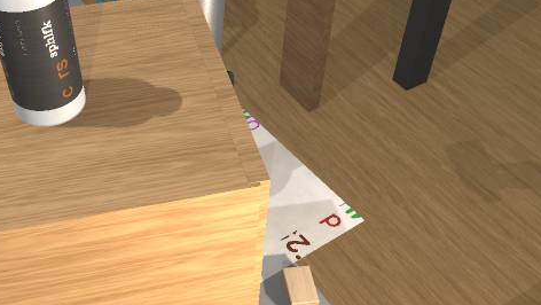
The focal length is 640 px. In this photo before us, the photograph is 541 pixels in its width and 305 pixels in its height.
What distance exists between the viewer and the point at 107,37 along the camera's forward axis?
52.1 centimetres

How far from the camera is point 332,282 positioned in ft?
5.90

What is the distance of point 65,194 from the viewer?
400mm

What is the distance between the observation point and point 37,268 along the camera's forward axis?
41.1 centimetres
